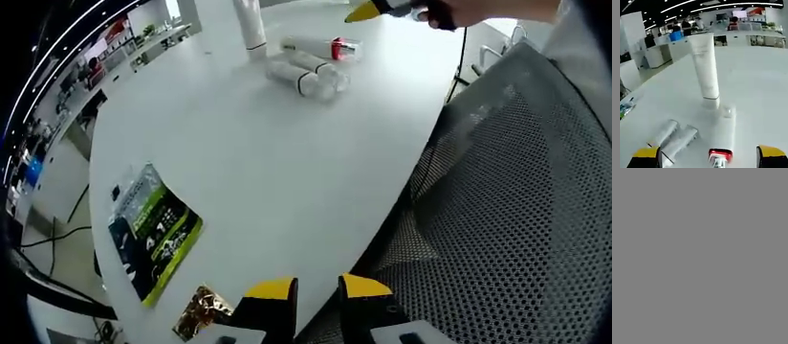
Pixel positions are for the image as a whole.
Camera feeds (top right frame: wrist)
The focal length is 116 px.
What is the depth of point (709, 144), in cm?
21.4
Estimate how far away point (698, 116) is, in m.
0.285
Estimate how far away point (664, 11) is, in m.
4.250
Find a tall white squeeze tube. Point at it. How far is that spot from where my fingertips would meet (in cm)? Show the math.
Where the fingertips would meet: at (719, 144), depth ≈ 12.8 cm
Tall white squeeze tube: at (704, 66), depth ≈ 23.8 cm
Ahead = object depth - fingertip depth = 23.8 - 12.8 = 11.0 cm
Right of the fingertips ≈ -2.1 cm
Down from the fingertips ≈ -12.1 cm
Straight-line distance = √(ahead² + right² + down²) = √(11.0² + (-2.1)² + (-12.1)²) = 16.5 cm
